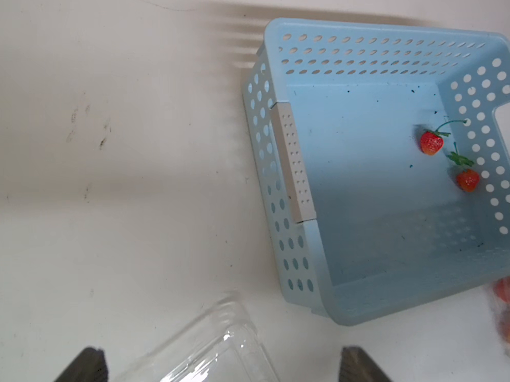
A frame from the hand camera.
How far must the fingertips go to be at the blue basket at [384, 240]?

From the fingertips, the distance to the blue basket at [384, 240] comes to 290 mm.

